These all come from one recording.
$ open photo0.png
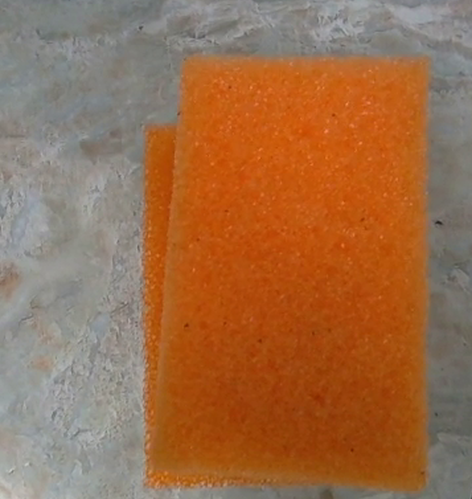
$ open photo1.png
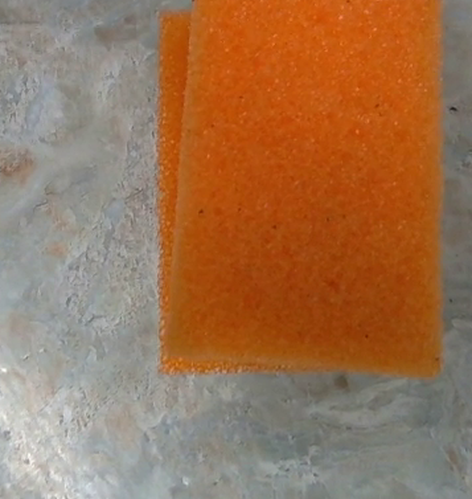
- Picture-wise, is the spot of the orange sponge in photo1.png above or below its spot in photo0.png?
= above
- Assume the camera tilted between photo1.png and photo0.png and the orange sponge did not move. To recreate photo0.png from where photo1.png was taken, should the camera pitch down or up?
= up
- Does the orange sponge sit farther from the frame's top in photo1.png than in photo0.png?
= no
